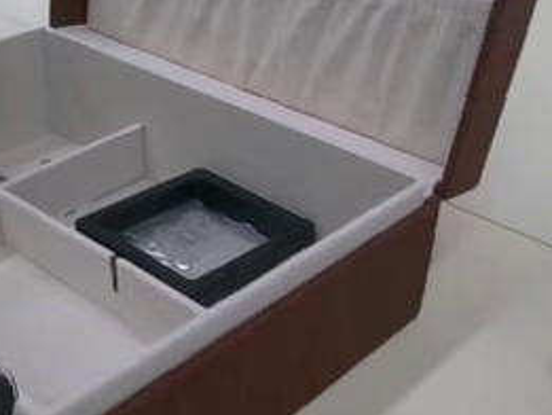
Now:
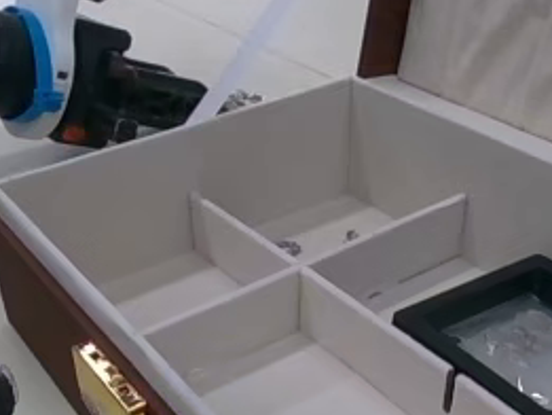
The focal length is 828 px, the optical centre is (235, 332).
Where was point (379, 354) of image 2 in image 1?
[64, 254]
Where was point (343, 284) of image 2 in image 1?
[34, 200]
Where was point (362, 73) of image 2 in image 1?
[54, 23]
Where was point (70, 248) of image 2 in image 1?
out of view
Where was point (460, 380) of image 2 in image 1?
[120, 262]
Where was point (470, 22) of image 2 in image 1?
out of view
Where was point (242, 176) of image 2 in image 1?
out of view
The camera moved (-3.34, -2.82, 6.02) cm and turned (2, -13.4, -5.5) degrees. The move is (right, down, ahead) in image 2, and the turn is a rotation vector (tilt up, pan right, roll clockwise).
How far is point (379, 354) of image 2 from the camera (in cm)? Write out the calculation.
Same point in image 1: (64, 254)
Lens distortion: small
Without the rotation = (64, 254) rotated by (-2, 13.4, 5.5) degrees = (267, 278)
Disparity in x = 267 - 379 = -112 px
Pixels from centre = 267 - 235 = 32 px
Depth = (focal length * move right - pixels from centre * move ahead) / disparity = (828 * (-3.34) - 32 * 6.02) / (-112) = (-2765.52 - 192.64) / (-112) = -2958.16 / (-112) = 26.4 cm
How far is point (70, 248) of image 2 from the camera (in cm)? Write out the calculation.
Same point in image 1: out of view, so can't triangulate
Depth by eye ≈ 31.1 cm
